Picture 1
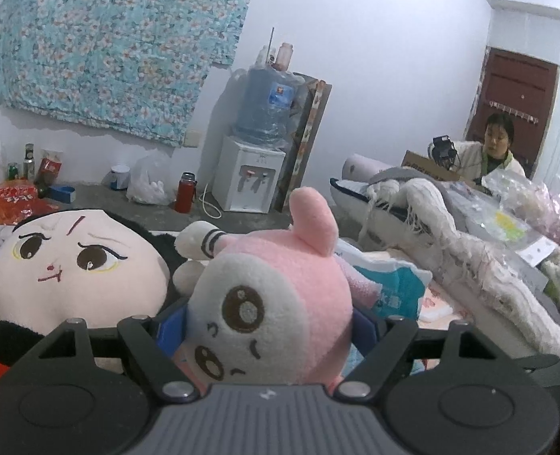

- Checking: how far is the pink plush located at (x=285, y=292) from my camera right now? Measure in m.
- about 0.11 m
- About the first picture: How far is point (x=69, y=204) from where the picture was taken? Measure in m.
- about 1.14 m
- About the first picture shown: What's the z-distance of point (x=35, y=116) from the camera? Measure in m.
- about 1.05 m
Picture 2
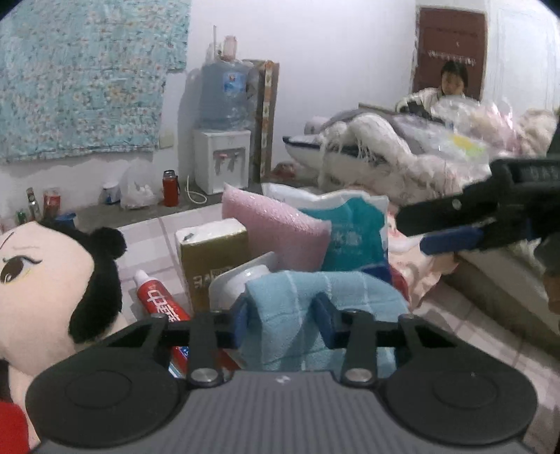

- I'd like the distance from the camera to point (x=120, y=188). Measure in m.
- about 1.27 m
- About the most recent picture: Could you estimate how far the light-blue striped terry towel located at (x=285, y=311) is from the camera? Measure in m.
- about 0.13 m
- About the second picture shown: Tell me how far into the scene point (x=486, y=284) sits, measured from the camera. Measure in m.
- about 0.25 m
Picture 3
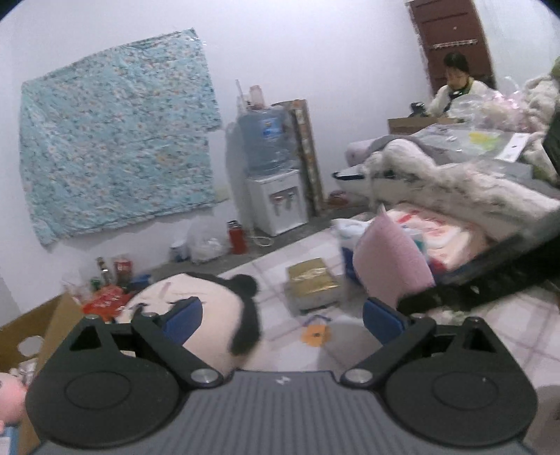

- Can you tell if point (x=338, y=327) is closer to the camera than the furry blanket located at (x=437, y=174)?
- yes
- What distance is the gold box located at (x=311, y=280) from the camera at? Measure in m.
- about 0.33 m
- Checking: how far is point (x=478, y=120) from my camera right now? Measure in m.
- about 0.44 m
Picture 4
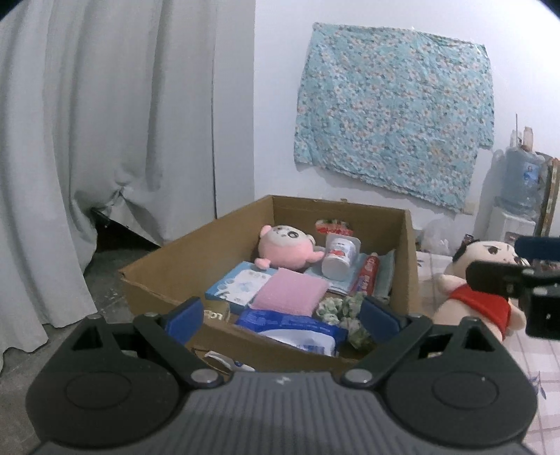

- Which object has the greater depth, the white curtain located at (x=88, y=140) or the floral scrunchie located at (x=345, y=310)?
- the white curtain
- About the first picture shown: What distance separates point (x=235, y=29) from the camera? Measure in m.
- about 1.34 m
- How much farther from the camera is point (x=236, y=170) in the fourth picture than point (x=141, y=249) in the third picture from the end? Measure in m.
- 1.09 m
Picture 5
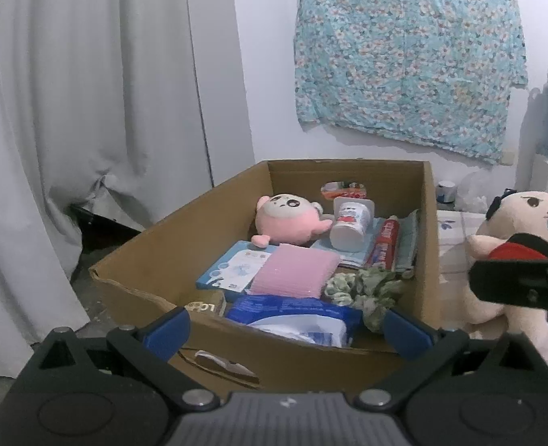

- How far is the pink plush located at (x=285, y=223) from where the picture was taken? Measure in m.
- about 0.44 m
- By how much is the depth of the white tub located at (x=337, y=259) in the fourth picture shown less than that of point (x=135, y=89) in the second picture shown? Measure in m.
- 0.70 m
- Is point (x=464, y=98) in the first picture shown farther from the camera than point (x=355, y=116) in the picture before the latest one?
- yes
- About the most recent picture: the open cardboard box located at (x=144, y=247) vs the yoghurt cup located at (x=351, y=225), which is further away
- the yoghurt cup
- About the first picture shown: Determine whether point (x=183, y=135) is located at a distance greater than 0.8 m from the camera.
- yes
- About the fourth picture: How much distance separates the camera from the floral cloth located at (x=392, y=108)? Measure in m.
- about 1.43 m
